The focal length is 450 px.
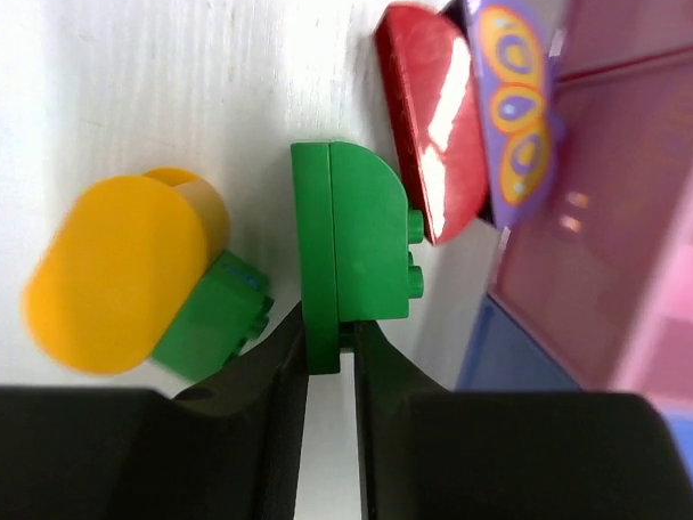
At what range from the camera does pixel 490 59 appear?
114 millimetres

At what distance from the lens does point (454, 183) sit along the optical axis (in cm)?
12.2

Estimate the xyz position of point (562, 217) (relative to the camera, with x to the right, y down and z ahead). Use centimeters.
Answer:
(5.9, -1.2, 12.1)

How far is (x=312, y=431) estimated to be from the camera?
0.177m

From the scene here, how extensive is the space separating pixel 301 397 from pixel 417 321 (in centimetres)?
6.2

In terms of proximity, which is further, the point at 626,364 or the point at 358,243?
the point at 358,243

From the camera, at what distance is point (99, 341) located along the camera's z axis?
128 millimetres

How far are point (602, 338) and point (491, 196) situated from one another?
4.6 cm

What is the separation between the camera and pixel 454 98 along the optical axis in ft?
0.381

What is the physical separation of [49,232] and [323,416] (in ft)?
0.389

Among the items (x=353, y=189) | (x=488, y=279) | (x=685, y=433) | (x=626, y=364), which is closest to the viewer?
(x=626, y=364)

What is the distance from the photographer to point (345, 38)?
0.139 m

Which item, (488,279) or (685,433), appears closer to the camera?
(488,279)

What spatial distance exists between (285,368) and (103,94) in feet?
0.358

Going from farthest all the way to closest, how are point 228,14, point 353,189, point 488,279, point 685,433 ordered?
1. point 685,433
2. point 488,279
3. point 228,14
4. point 353,189

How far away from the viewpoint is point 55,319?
12.6 cm

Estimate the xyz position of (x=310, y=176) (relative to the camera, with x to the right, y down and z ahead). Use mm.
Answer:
(-9, -21, 112)

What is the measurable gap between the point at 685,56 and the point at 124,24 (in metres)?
0.146

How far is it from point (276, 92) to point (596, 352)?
0.383 feet

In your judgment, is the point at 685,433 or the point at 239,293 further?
the point at 685,433

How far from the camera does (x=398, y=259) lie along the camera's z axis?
11.7 cm

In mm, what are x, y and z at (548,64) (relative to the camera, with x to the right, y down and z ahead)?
(53, -51, 115)

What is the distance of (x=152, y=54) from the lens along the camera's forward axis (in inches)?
5.41
